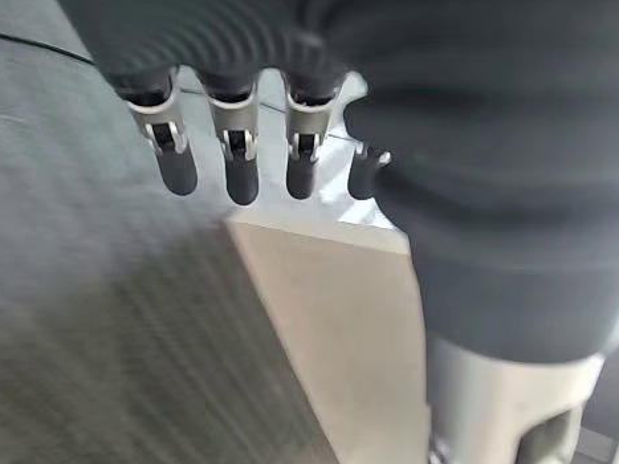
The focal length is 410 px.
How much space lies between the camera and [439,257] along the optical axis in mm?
110

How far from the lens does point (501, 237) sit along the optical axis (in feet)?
0.299

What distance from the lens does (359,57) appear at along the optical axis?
73 millimetres

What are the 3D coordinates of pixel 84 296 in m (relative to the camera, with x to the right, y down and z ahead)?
(-0.365, 0.105, 0.658)

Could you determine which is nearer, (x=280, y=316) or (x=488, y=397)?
(x=488, y=397)

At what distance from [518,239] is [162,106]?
111 mm

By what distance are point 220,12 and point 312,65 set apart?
0.020 metres

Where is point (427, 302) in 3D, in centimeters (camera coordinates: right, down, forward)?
(4.1, 2.5, 14.3)

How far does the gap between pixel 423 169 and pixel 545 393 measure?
9.8 centimetres

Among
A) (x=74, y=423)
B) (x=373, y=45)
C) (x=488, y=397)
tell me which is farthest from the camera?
(x=74, y=423)

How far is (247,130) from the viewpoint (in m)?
0.155

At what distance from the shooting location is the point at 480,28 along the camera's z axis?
57 millimetres

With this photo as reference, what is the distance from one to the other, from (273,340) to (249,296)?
0.156 metres

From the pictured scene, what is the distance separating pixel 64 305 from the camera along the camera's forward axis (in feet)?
2.091

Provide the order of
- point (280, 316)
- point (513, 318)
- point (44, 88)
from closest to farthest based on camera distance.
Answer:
point (513, 318) < point (44, 88) < point (280, 316)

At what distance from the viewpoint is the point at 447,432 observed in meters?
0.170

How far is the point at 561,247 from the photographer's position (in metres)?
0.089

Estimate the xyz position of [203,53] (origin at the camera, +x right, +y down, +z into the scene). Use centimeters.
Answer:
(-2.3, -3.7, 9.2)

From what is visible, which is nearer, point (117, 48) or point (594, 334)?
point (117, 48)

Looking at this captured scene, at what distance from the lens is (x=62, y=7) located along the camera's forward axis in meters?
0.086

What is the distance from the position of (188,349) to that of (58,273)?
0.299m

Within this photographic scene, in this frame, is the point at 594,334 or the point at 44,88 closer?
the point at 594,334

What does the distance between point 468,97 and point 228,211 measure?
0.808m
